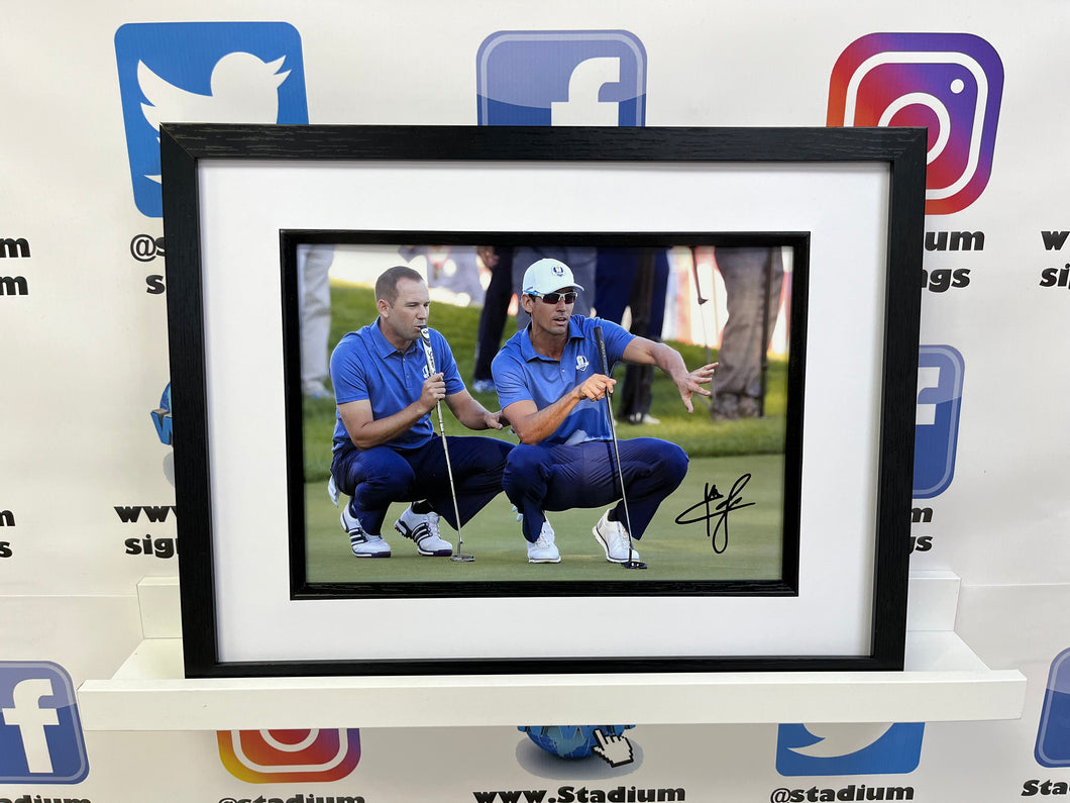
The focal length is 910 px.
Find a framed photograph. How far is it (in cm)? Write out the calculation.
Location: (647, 274)
Opposite edges: (172, 392), (915, 387)
Size in pixels = √((915 - 172)² + (392 - 387)²) = 743 px
True size ≈ 44.5 cm
Depth = focal length × true size / size in pixels = 910 × 44.5 / 743 = 54.5 cm
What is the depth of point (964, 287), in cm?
59.5
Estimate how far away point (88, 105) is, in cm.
57.1
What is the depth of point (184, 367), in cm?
52.5
